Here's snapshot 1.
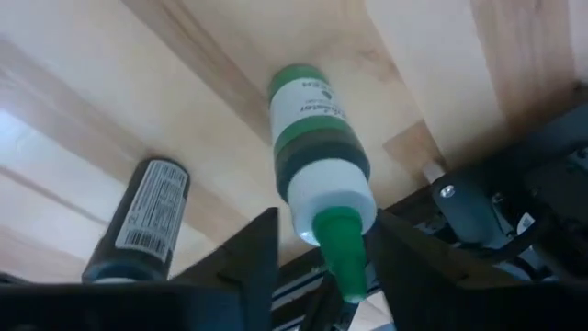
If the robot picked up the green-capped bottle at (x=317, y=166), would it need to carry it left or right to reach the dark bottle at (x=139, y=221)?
left
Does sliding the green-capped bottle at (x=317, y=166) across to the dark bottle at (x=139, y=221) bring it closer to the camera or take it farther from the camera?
farther
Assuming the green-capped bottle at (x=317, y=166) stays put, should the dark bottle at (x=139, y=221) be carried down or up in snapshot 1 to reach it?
up
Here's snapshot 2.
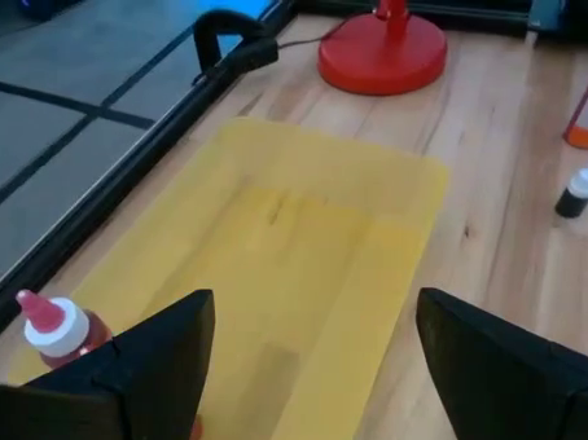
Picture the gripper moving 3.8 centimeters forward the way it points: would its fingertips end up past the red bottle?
nope
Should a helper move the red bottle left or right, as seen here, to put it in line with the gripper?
right
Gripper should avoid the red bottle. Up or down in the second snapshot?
up
